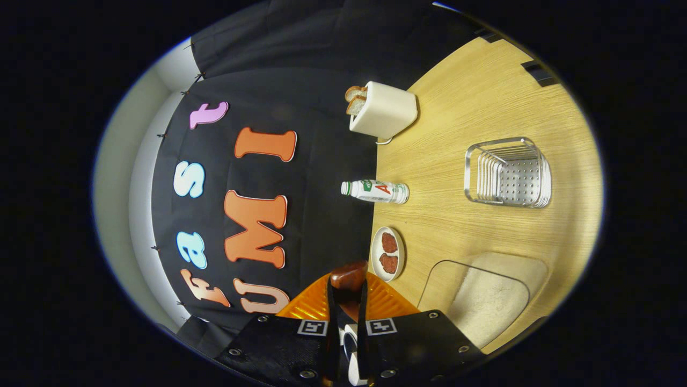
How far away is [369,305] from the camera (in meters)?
0.08

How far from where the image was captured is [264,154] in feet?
2.20

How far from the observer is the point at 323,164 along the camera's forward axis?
0.73 metres

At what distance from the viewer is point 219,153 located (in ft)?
2.02

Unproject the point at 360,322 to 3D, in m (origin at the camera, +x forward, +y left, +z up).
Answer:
(0.065, -0.008, -0.073)

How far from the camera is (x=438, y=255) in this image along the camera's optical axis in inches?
13.69

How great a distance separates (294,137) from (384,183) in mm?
493

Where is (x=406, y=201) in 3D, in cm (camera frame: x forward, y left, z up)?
(49.2, -18.5, -1.4)

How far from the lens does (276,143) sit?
68.1cm

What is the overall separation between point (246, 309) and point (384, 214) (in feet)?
3.11

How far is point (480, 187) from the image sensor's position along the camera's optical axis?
0.774 feet

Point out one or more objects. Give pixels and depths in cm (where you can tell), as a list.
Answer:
- cream toaster (384,110): 37.1 cm
- small plate (381,251): 60.3 cm
- wooden table (456,97): 25.1 cm
- white bottle (375,191): 43.7 cm
- clear perforated chopstick holder (507,172)
- wooden spoon (349,275): 10.5 cm

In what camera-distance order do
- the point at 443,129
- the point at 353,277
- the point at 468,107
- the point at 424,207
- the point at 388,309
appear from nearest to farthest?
the point at 388,309
the point at 353,277
the point at 468,107
the point at 443,129
the point at 424,207

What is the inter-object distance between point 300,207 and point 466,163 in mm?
627

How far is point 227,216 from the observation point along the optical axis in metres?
0.63

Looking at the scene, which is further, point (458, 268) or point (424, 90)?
point (424, 90)

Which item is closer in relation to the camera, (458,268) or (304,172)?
(458,268)

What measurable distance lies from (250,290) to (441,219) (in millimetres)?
896
